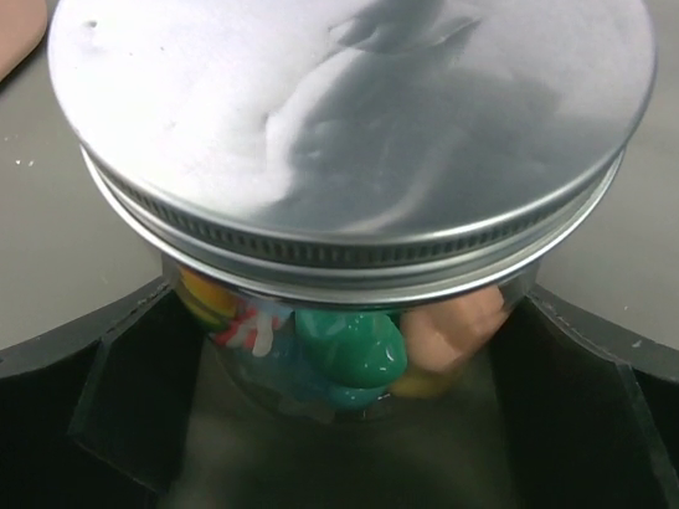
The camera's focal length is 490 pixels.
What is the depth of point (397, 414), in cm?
12.1
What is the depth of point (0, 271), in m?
0.140
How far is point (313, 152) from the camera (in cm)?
6.1
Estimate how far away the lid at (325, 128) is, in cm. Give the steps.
Real size ≈ 7.2 cm
Endpoints: (73, 128), (634, 128)
Size in pixels = 634 − 73 = 561 px
Distance = focal length × real size ÷ size in pixels = 490 × 7.2 ÷ 561 = 6.3 cm
